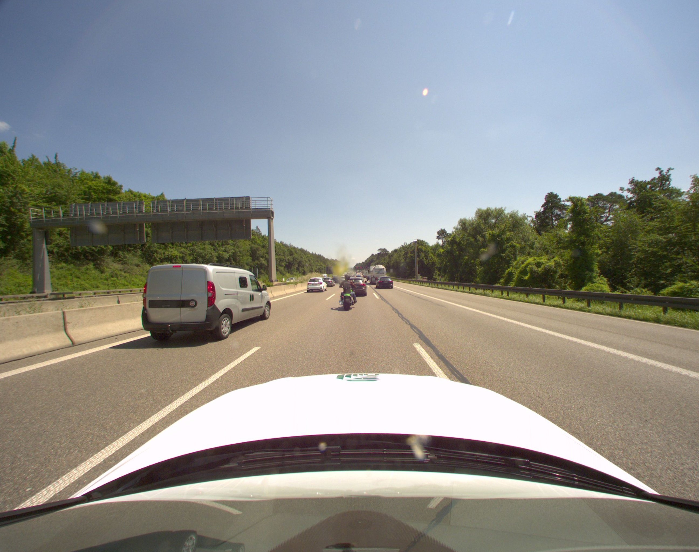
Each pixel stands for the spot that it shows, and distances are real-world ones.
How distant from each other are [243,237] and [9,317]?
63.2ft

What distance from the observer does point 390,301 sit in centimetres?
1544

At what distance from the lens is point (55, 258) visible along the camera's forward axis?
108ft

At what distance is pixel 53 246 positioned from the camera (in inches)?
1175

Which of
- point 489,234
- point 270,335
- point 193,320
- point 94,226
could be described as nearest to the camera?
point 193,320

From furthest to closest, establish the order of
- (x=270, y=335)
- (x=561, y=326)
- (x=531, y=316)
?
(x=531, y=316) → (x=561, y=326) → (x=270, y=335)

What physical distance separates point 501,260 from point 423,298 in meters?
25.3

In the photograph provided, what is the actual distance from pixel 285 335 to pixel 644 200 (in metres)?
57.6

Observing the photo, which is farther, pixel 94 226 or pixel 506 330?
pixel 94 226

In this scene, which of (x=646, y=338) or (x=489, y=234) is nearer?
(x=646, y=338)

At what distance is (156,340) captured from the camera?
6.22 m

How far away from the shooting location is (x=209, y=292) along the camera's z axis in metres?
5.92

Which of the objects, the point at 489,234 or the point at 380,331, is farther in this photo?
the point at 489,234

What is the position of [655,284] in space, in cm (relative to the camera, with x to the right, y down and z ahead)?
(3101, 99, 2695)

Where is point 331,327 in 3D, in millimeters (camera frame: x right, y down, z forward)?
(-670, 1569, 7773)

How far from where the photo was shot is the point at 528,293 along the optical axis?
1491 cm

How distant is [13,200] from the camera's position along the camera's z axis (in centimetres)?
2771

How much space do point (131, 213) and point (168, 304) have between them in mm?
24485

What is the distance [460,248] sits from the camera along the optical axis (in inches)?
1988

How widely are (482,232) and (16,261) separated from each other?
58.4m

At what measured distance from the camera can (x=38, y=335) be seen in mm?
5542

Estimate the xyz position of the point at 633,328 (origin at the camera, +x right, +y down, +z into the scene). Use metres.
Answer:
(7.51, 1.44, 7.04)

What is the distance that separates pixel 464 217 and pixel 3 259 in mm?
58548
